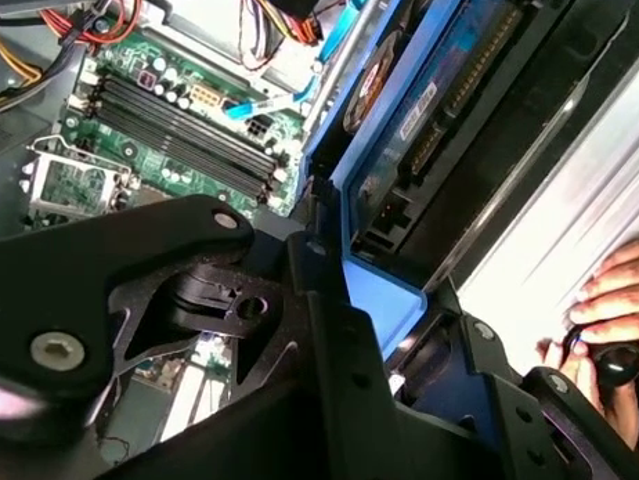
<question>How far off is the surface at [558, 305] from whoever took this picture?</question>
<answer>It's about 0.476 m away.</answer>
<question>For this image, determine the depth of the surface at [562, 93].</question>
<answer>It's roughly 0.119 m from the lens.</answer>
<question>Is it the surface at [495, 82] or the surface at [62, 172] that's farther from the camera?</question>
<answer>The surface at [62, 172] is further.</answer>
<question>How far is the surface at [560, 317] from me, looking through this camera?</question>
<answer>That's 0.481 m.</answer>
